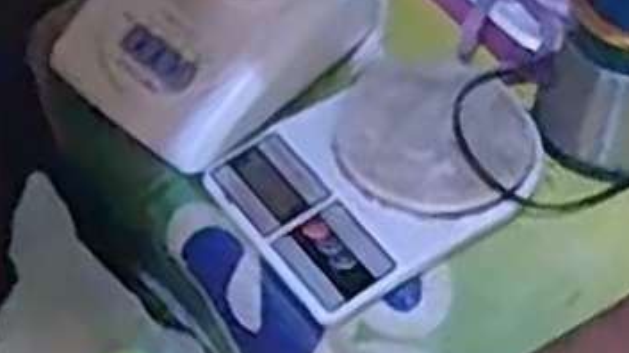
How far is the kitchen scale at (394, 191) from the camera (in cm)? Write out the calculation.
Edges: (261, 255), (514, 93)
Physical size ≈ 20.5 cm
Apparent size = √((514 - 261)² + (255 - 93)²) = 300 px
Focal length ≈ 1430 px
Depth = focal length × physical size / apparent size = 1430 × 20.5 / 300 = 97.7 cm
